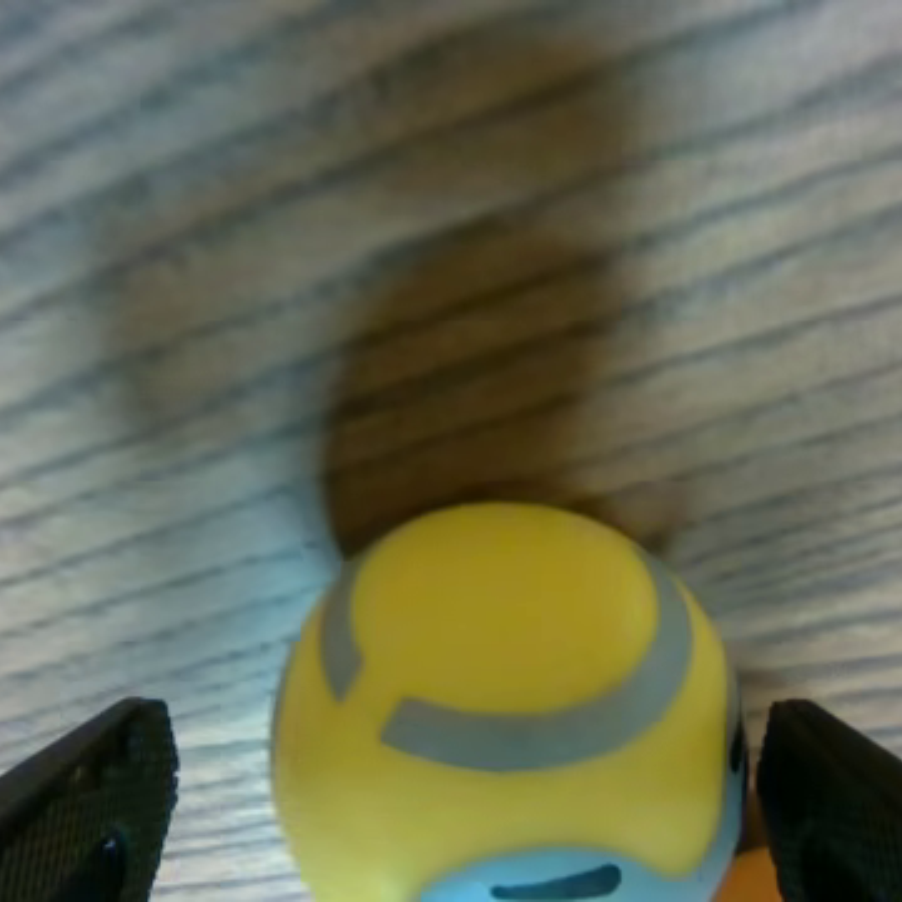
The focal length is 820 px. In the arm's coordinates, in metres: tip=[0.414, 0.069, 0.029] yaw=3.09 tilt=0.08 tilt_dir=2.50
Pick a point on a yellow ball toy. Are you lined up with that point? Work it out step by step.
Yellow ball toy: at (507, 735)
Going straight down, the gripper lands at: (451, 746)
Offset right in the image ≈ 0.004 m
Offset up in the image ≈ 0.013 m
Image right, in the arm's axes = (cos(yaw), sin(yaw)) = (cos(3.09), sin(3.09)) = (-0.999, 0.052)
Image up, in the arm's axes = (-sin(yaw), cos(yaw)) = (-0.052, -0.999)
Move = offset right × image right + offset up × image up = 0.004 × (-0.999, 0.052) + 0.013 × (-0.052, -0.999) = (-0.005, -0.013) m
Target = tip + move = (0.414, 0.069) + (-0.005, -0.013) = (0.409, 0.056) m
Length of the move = √((-0.005)² + (-0.013)²) = 0.014 m
Lined up (within 0.02 m)? 0.014 < 0.02, so yes
